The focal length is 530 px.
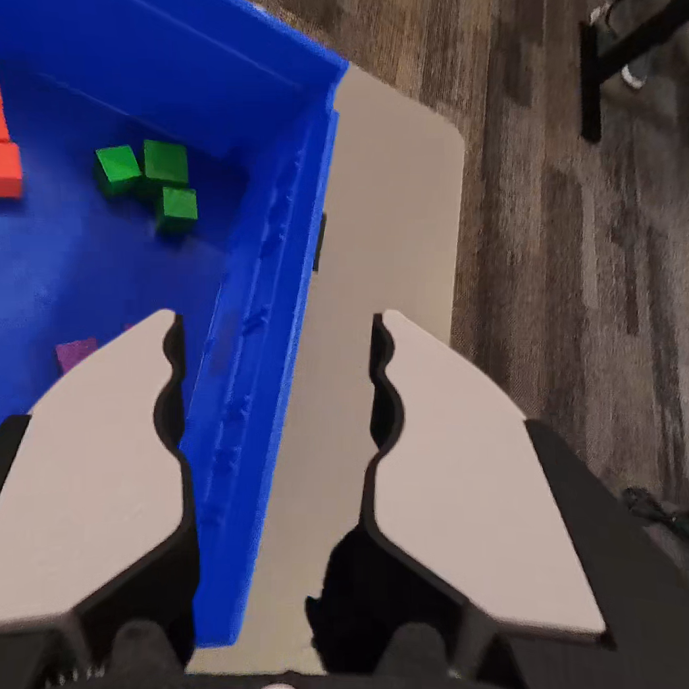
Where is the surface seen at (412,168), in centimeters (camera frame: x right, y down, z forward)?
(5.1, -14.4, 44.4)

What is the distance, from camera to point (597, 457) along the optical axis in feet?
5.281

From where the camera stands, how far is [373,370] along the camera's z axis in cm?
12.6

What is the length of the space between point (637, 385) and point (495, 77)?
1100mm

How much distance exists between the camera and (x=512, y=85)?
188.2cm

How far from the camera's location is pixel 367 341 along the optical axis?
0.373m

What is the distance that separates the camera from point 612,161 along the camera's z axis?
2.077 m

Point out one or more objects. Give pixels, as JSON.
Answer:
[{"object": "purple cube", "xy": [76, 353]}]

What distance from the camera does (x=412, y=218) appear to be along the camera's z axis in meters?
0.429

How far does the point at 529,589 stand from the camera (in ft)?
0.224

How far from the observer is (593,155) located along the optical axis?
202.6cm

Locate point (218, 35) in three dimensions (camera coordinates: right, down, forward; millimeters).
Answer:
(-68, -161, 272)
